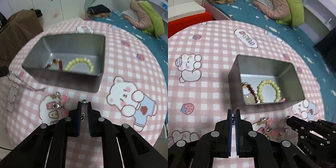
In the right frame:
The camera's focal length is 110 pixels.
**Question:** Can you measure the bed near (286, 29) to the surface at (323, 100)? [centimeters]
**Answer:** Roughly 92 centimeters.

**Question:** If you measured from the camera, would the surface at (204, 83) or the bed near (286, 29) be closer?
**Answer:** The surface at (204, 83), I think.

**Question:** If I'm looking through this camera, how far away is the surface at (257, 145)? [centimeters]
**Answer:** Estimated at 7 centimeters.

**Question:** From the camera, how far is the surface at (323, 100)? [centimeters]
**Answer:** About 84 centimeters.

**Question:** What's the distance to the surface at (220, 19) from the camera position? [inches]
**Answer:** Looks like 38 inches.

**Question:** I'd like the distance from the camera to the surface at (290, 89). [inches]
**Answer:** It's 10 inches away.

